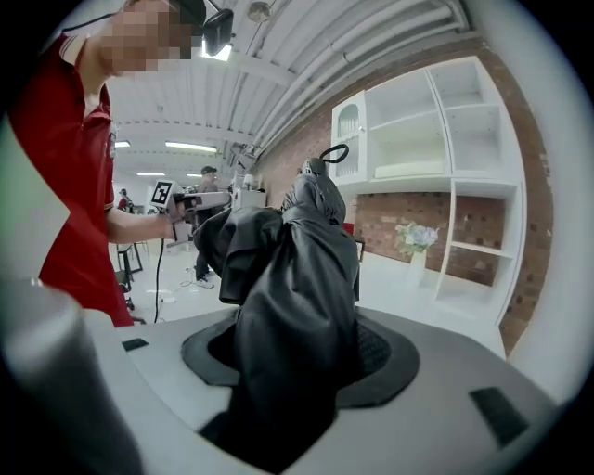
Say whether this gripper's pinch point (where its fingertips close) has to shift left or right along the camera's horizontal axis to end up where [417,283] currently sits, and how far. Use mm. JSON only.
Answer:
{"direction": "right", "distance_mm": 594}

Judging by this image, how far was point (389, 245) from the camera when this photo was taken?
86.9cm

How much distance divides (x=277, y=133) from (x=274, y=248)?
277.7 centimetres

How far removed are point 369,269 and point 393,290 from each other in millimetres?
275

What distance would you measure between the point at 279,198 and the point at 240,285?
2.450 metres

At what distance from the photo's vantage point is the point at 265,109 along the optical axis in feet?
6.463

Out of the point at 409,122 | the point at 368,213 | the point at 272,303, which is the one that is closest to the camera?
the point at 272,303

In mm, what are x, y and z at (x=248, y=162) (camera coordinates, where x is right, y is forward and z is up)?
(-1460, 3727, 2125)

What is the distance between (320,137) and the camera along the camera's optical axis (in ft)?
4.837

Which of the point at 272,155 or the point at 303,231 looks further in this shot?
the point at 272,155

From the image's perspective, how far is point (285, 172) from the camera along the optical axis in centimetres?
224.8

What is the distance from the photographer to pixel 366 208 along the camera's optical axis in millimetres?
1025

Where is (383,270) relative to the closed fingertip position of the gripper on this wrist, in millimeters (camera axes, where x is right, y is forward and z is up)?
(546, 683, -170)

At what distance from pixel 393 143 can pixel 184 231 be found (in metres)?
1.137

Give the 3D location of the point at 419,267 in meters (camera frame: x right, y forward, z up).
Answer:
(0.586, 0.547, -0.158)

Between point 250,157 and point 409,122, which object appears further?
point 250,157

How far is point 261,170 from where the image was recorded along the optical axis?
11.285 feet

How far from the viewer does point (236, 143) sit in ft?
10.713

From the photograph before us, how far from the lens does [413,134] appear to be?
1.813 feet

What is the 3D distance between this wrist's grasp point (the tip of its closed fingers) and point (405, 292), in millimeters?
681

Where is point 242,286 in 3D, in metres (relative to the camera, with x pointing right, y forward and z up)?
(-0.037, 0.087, -0.034)

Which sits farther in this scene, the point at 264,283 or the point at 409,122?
the point at 409,122

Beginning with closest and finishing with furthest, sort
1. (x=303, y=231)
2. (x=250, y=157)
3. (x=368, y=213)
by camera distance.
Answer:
(x=303, y=231) < (x=368, y=213) < (x=250, y=157)

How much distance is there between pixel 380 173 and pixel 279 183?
2.050 m

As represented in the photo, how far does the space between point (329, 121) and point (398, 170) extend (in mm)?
1292

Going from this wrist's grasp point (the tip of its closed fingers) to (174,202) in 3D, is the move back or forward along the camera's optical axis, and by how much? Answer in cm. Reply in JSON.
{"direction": "forward", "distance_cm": 13.4}

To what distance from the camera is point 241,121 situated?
7.693ft
